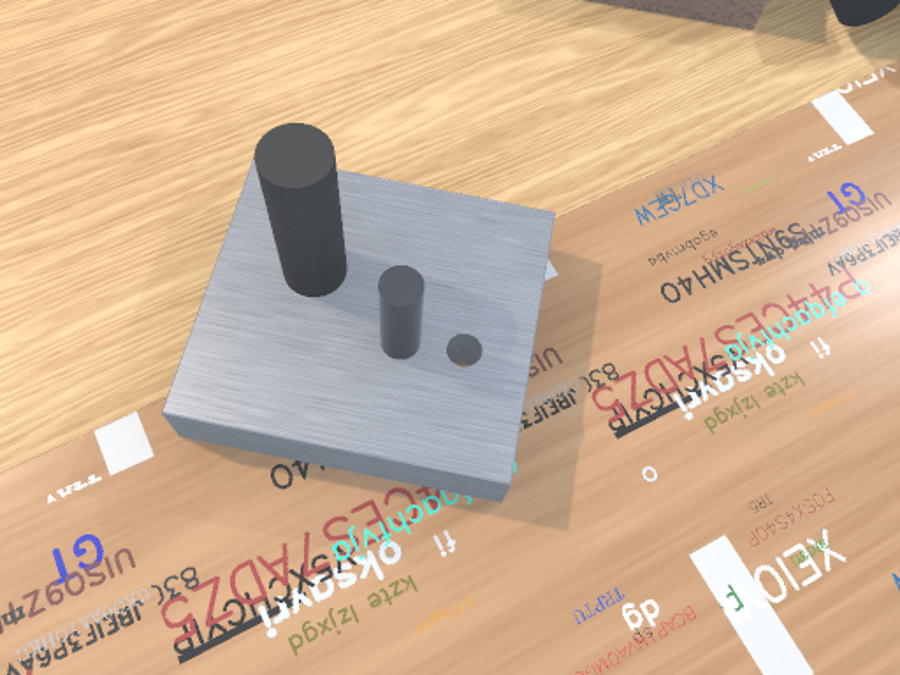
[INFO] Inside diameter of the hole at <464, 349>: 0.5 inches
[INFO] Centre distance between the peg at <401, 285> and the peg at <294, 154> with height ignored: 1.6 inches
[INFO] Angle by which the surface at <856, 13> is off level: 90°
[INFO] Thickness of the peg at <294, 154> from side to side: 0.9 inches
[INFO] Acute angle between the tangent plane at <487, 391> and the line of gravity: 90°
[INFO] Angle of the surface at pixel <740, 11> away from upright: 0°
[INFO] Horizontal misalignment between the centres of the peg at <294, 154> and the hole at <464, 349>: 2.4 inches
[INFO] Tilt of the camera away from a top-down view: 25°
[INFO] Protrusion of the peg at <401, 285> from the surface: 1.6 inches
